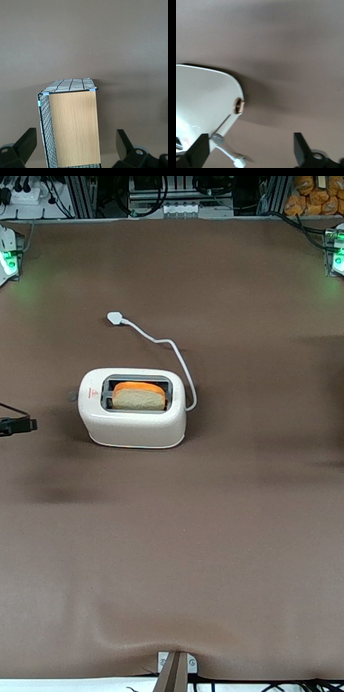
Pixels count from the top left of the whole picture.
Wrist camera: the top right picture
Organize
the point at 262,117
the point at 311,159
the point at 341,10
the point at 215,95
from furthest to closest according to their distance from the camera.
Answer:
the point at 262,117
the point at 215,95
the point at 341,10
the point at 311,159

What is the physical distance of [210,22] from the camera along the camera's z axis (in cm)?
31.3

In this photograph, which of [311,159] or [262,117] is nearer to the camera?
[311,159]

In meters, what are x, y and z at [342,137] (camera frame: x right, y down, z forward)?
(0.184, 0.119, 0.327)

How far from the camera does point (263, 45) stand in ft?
0.963

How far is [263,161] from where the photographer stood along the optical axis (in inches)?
19.48

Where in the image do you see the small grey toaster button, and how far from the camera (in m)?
[217, 138], 0.263 m

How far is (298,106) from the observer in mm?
333

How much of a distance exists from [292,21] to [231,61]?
0.535 feet

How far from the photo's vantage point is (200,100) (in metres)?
0.271

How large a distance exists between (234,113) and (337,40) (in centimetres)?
25.2

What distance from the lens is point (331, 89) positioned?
0.929 feet

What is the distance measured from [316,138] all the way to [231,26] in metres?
0.323

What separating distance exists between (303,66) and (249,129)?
25.8cm

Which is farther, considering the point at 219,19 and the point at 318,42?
the point at 219,19

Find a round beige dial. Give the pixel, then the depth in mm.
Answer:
(238, 105), 343 mm

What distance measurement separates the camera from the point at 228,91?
0.318m

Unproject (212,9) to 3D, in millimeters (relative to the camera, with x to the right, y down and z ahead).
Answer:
(-97, -151, 297)

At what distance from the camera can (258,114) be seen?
0.395 m
